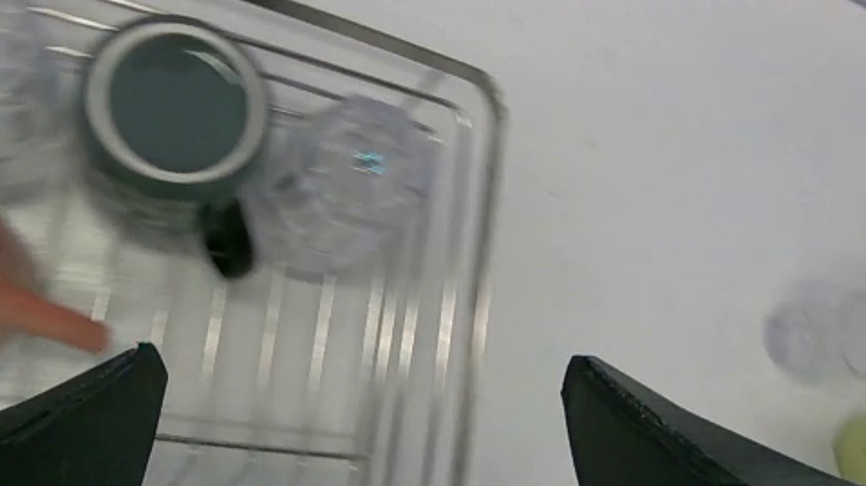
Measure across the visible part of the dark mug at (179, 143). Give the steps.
Physical size ≈ 7.1 cm
Endpoints: (86, 133), (260, 153)
Size in the image = √((260 − 86)² + (153 − 133)²) = 175 px
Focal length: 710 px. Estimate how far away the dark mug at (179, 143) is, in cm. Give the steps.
Distance = focal length × physical size ÷ size in the image = 710 × 7.1 ÷ 175 = 28.8 cm
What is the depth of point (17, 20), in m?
0.281
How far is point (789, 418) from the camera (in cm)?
58.4
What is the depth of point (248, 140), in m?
0.309
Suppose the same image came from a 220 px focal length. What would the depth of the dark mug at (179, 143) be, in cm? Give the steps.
Distance = focal length × physical size ÷ size in the image = 220 × 7.1 ÷ 175 = 8.9 cm
